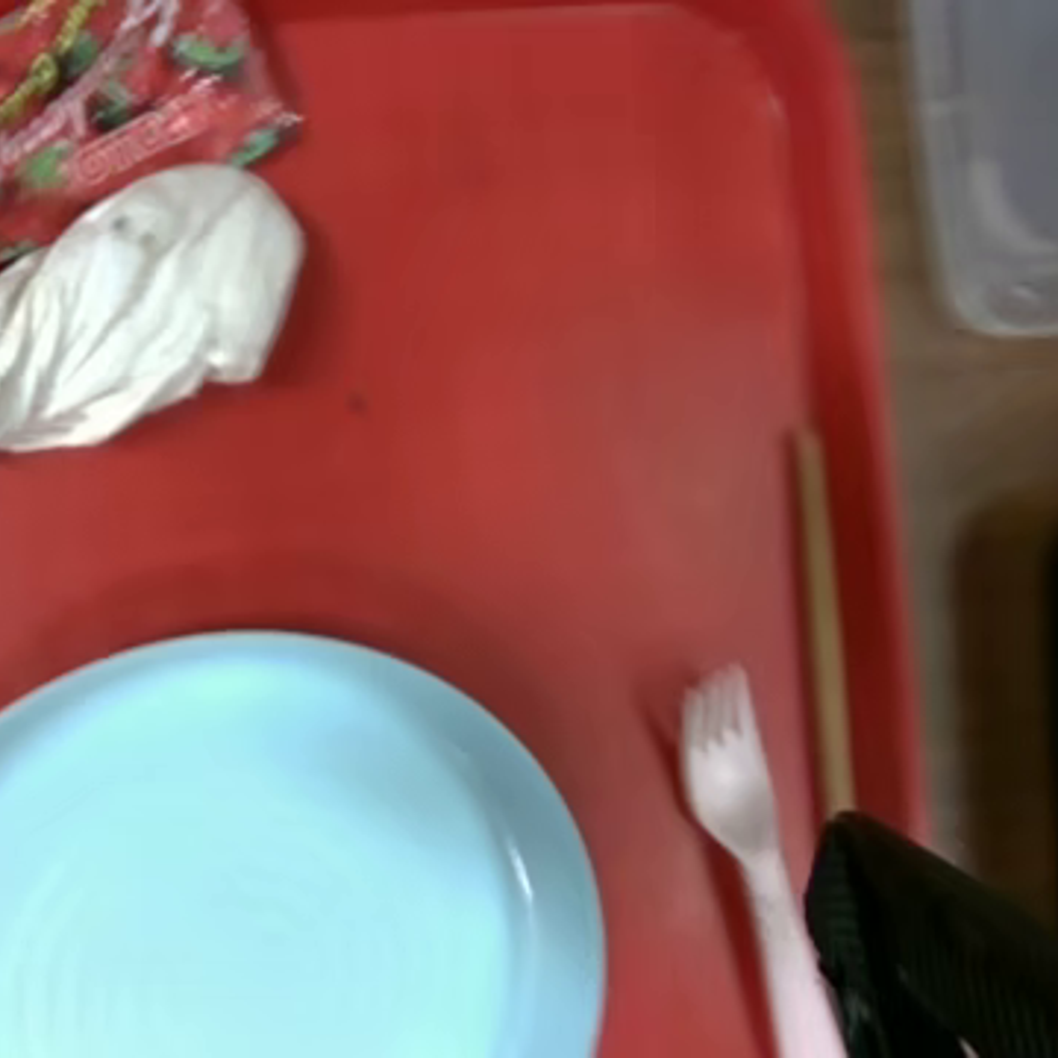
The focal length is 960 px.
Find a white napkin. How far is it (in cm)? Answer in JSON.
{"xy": [133, 312], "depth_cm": 20.2}
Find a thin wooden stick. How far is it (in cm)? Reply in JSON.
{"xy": [806, 445], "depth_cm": 27.4}
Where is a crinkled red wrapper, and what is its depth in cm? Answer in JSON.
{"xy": [107, 89], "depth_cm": 20.9}
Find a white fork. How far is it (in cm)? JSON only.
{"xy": [727, 768], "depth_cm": 26.9}
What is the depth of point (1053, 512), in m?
0.306
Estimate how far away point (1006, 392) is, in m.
0.297
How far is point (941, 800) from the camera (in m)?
0.301
